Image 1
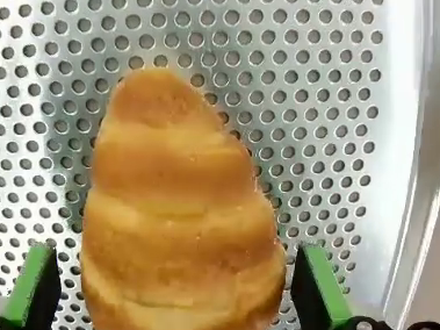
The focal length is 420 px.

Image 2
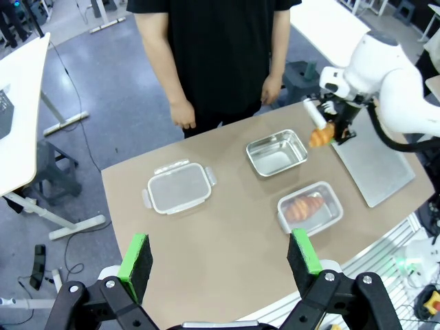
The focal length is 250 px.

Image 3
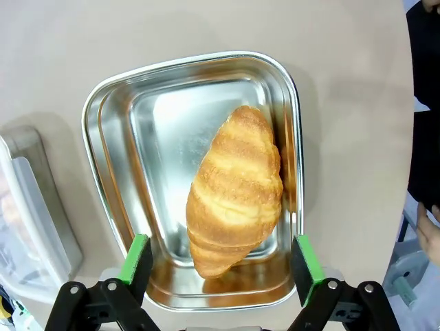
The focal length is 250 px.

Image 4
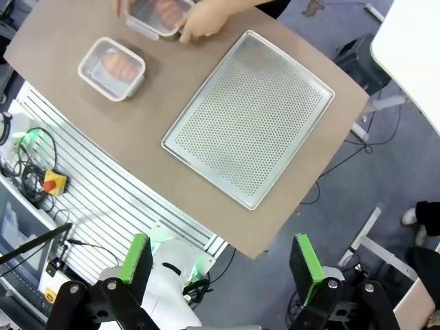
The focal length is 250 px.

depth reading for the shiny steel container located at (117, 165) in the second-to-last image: 17 centimetres
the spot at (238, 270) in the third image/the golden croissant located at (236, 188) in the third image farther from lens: The spot at (238, 270) in the third image
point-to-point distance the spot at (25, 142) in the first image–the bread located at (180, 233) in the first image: 7 centimetres
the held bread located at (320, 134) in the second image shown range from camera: 61 centimetres
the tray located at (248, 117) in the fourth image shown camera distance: 65 centimetres
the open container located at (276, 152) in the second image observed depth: 84 centimetres
